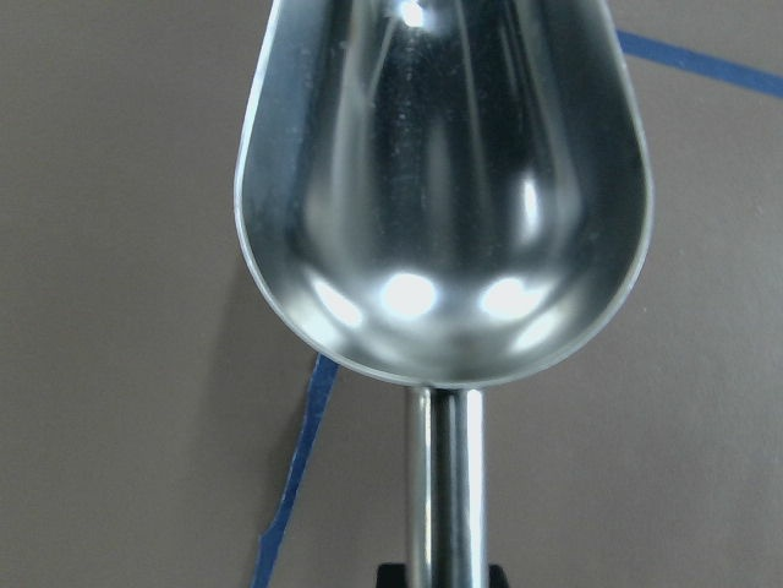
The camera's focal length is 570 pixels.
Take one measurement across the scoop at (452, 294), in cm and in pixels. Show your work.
Actual size ≈ 8.2 cm
Endpoints: (263, 294), (627, 294)
Size in the image = 627 − 263 = 364 px
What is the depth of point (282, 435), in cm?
24.5
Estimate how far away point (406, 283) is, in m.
0.133
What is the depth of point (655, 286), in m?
0.250
